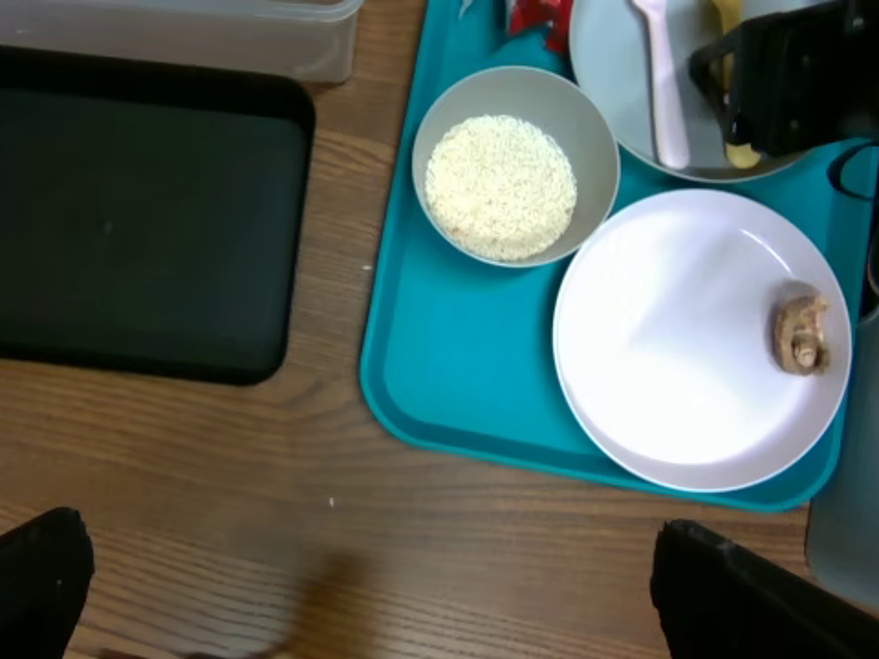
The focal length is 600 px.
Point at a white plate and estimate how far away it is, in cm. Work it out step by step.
Location: (687, 403)
Opposite edges: (702, 191), (702, 491)
Apparent size = 491 − 191 = 300 px
True size ≈ 18.7 cm
Depth = focal length × true size ÷ apparent size = 600 × 18.7 ÷ 300 = 37.4 cm
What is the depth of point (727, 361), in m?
0.380
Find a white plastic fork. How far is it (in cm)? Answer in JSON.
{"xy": [671, 136], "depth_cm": 38.8}
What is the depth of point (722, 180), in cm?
37.4
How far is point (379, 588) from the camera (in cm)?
37.5
